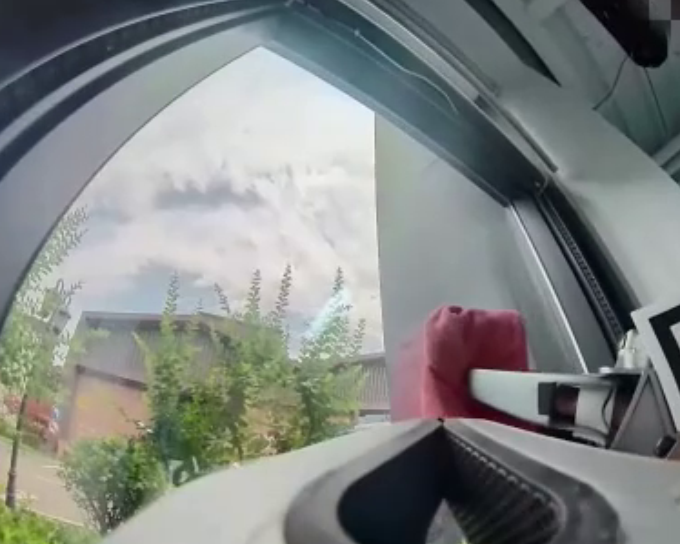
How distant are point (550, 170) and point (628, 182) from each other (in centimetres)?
20.7

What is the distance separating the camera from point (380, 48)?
37.9 centimetres

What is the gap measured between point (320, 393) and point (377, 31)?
7.326ft

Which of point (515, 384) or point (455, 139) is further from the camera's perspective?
point (455, 139)

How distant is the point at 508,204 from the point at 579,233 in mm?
225

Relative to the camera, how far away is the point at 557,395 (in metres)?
0.115

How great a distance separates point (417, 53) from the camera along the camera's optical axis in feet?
1.286

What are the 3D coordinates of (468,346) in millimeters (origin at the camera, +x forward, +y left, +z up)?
(193, -97, -60)

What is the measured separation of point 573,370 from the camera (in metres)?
0.365

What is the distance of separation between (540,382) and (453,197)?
3.239 ft

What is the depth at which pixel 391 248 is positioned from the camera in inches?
53.82

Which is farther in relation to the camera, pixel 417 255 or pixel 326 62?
pixel 417 255

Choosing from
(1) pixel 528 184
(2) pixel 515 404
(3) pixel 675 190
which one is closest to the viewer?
(2) pixel 515 404

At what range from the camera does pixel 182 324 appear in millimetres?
2093

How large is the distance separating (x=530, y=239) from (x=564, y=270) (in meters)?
0.127

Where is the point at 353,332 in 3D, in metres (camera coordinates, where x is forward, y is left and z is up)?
(2.445, -0.108, -0.532)

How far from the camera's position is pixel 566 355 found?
39.1cm

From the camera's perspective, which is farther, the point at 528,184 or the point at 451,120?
the point at 528,184

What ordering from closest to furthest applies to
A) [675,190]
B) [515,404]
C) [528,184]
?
[515,404]
[675,190]
[528,184]

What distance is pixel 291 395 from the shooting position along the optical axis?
6.838 ft

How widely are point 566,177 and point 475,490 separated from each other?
2.547 feet

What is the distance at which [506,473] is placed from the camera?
0.056 metres

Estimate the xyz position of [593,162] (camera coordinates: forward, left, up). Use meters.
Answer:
(0.459, -0.601, 0.292)
